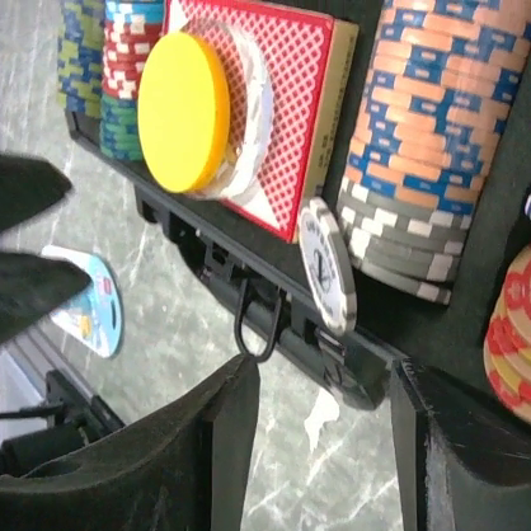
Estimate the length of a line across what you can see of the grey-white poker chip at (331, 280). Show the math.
True span ≈ 3.6 cm
Edges: (310, 201), (346, 332)
Span in pixels = √((346 − 310)² + (332 − 201)²) = 136 px
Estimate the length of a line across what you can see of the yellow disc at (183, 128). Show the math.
True span ≈ 4.8 cm
Edges: (183, 33), (183, 192)
Span in pixels = 192 − 33 = 159 px
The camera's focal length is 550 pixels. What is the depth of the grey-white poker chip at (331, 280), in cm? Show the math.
Distance from the camera = focal length × true span / span in pixels = 550 × 3.6 / 136 = 14.6 cm
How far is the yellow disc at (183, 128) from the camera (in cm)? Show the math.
Distance from the camera = focal length × true span / span in pixels = 550 × 4.8 / 159 = 16.6 cm
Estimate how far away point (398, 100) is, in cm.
12.4
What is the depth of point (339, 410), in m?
0.253
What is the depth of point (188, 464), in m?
0.083
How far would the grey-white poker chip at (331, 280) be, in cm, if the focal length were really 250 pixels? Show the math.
Distance from the camera = focal length × true span / span in pixels = 250 × 3.6 / 136 = 6.6 cm
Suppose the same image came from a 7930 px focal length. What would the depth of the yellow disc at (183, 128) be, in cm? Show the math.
Distance from the camera = focal length × true span / span in pixels = 7930 × 4.8 / 159 = 239.4 cm
